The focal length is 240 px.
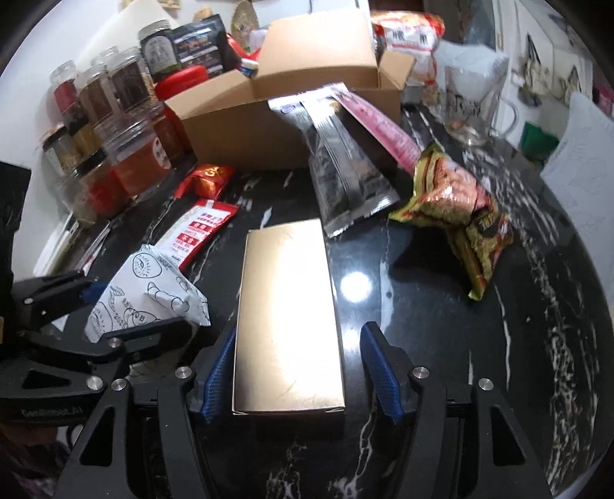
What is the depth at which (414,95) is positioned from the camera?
333mm

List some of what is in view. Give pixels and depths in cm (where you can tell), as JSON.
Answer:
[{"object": "crumpled gold-green bag", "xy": [456, 207], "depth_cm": 11.2}, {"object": "glass mug", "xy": [472, 107]}, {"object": "gold box", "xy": [288, 326], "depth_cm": 9.6}, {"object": "silver pouch", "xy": [341, 169], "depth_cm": 15.7}]

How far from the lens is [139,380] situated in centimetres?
11.1

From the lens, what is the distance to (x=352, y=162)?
156mm

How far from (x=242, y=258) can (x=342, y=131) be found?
0.119 metres

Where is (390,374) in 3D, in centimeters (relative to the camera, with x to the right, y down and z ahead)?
(3.2, 4.0, 7.4)

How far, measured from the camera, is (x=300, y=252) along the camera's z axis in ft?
0.393

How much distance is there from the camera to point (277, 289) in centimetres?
10.9

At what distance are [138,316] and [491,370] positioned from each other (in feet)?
0.661

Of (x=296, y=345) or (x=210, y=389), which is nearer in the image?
(x=210, y=389)

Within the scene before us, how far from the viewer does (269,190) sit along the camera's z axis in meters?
0.229

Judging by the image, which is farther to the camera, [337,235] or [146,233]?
[146,233]

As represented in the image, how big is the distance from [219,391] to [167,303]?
0.197 ft

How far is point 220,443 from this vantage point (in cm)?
9.6

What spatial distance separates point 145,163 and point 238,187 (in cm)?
15.2

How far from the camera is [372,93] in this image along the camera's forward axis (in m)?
0.160

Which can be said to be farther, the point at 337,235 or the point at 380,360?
the point at 337,235

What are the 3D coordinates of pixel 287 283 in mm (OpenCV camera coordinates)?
(-7, 10, 110)
